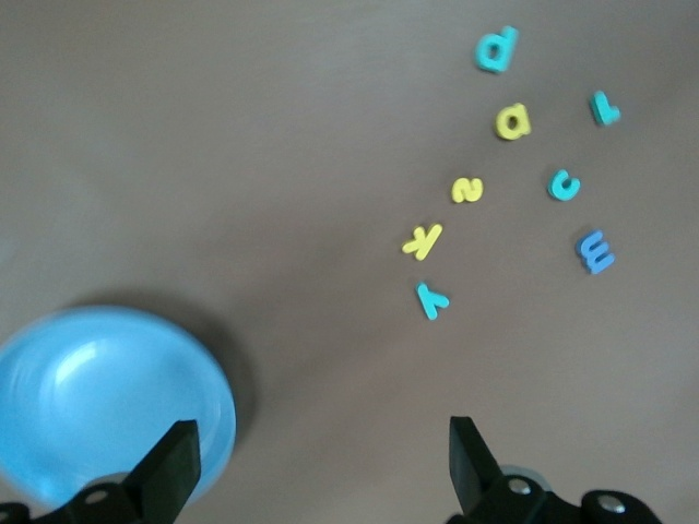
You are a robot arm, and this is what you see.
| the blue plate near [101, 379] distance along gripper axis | 190 mm |
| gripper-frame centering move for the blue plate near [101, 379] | 205 mm to the left, 51 mm down |
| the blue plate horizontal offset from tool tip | 205 mm to the left |
